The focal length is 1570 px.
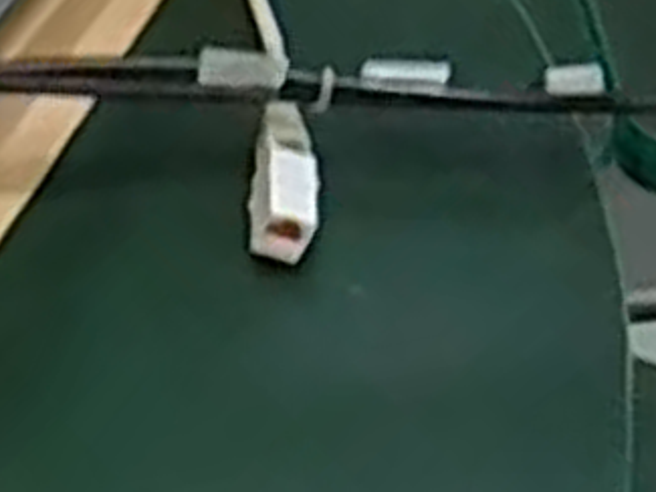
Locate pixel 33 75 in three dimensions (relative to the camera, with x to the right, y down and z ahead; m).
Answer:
(-0.086, -0.050, 0.458)

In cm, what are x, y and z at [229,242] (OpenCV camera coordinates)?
(-3.0, -0.1, 46.9)

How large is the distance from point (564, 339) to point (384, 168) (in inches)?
3.10

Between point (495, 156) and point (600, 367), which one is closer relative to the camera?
point (600, 367)

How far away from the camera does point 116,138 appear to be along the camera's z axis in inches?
19.74

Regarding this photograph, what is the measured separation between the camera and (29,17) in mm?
487

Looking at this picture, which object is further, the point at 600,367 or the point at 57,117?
the point at 57,117

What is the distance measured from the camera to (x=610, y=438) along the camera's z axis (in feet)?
1.40

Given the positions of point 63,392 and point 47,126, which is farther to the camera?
point 47,126

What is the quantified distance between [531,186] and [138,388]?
0.14 metres

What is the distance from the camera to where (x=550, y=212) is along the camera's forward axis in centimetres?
47.8

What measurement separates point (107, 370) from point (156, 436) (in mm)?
26

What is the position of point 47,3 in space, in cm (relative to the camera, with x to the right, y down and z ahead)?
(-8.9, -7.7, 49.6)

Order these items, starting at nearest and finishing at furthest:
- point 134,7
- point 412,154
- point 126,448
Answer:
point 126,448
point 412,154
point 134,7

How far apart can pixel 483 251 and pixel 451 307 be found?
0.02 meters

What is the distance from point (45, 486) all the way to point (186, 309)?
0.220 ft

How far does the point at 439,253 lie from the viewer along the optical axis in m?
0.47

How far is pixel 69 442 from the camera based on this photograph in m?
0.43

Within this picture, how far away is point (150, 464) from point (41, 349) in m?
0.05

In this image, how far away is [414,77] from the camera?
1.531 ft

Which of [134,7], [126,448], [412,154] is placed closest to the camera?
[126,448]

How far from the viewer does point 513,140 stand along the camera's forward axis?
19.37 inches

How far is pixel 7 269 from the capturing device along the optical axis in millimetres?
470
